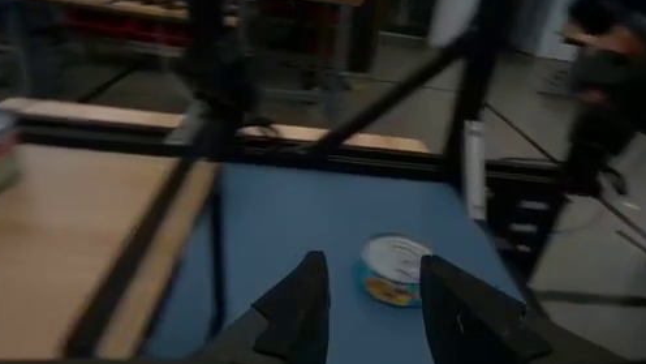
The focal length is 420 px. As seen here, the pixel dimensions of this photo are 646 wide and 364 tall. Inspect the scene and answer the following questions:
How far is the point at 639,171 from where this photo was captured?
3271 mm

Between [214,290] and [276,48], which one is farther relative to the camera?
[276,48]

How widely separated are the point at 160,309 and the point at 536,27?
6.30 m

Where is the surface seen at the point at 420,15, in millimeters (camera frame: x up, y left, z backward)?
(1989, -1166, -5082)

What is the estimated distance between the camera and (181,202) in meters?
0.25

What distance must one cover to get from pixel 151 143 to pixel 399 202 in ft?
1.24

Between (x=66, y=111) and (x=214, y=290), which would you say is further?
(x=66, y=111)

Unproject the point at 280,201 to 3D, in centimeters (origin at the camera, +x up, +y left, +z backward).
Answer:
(-2.7, 5.6, -56.6)

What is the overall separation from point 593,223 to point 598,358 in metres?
2.83

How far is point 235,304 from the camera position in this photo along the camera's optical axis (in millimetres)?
388

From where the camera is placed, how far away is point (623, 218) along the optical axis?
2.50 m

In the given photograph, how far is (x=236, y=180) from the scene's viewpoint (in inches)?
23.62

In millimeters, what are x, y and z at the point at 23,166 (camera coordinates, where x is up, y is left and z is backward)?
(10, 187, -272)

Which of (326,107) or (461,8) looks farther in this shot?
(461,8)

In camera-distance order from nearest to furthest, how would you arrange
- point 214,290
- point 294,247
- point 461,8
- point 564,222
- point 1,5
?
point 214,290
point 294,247
point 564,222
point 1,5
point 461,8

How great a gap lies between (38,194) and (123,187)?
0.04 meters

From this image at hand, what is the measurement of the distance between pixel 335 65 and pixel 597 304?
6.843ft

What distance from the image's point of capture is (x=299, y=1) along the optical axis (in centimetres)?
316.2

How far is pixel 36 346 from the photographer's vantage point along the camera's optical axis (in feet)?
0.51

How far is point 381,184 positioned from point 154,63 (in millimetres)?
3842

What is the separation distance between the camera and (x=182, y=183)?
209 mm

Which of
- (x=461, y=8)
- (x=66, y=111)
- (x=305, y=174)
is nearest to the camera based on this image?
(x=305, y=174)

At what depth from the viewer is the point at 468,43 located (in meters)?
0.60
